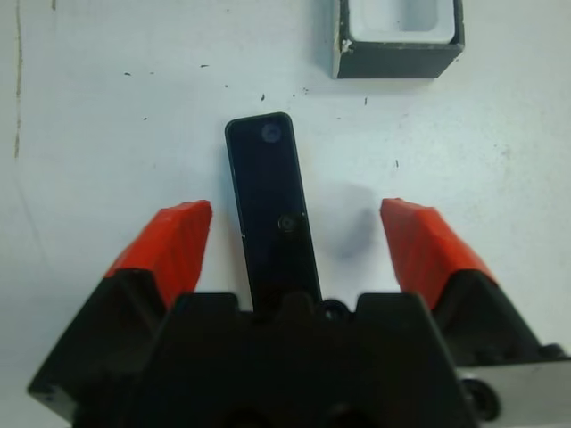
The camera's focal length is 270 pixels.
distance the spot at (x=226, y=126) to the spot at (x=233, y=221) (centimeters): 4.0
the spot at (x=226, y=126) observed depth (centimeters): 10.9
estimated 3D distance, the spot at (x=323, y=191) to the spot at (x=532, y=17) (centimeters): 13.2
camera depth of the spot at (x=120, y=125) (centimeters): 12.0
